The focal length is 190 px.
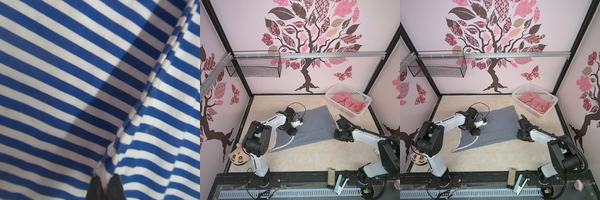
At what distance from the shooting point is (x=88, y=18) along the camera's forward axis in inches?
3.59

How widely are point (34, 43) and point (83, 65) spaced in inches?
1.07

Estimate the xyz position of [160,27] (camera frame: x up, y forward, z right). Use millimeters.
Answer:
(36, 97, 33)

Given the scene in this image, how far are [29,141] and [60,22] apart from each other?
6.3 centimetres

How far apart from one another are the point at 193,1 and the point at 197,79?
40mm

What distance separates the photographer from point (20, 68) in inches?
3.68

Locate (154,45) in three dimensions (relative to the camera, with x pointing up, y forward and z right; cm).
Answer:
(2.8, 10.0, 3.0)

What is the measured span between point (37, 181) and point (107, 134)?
0.162ft

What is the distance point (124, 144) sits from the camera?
0.361 ft

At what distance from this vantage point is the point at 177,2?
9.4 cm

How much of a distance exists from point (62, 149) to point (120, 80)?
0.166ft

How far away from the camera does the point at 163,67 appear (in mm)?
102

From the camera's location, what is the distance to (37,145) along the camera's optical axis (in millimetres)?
108

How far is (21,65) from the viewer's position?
0.09 metres

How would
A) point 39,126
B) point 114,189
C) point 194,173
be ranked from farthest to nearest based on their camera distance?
point 194,173 → point 39,126 → point 114,189

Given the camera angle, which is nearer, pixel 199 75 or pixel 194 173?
pixel 199 75

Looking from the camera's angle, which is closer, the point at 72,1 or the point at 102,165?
the point at 72,1

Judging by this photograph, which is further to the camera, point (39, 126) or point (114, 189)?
point (39, 126)

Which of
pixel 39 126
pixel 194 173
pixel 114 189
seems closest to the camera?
pixel 114 189

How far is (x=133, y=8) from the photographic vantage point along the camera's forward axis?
9.2 centimetres

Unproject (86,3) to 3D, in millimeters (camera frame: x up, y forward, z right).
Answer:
(45, 89, -7)

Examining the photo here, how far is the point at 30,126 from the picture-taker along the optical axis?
104mm

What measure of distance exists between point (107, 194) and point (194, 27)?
0.291 feet
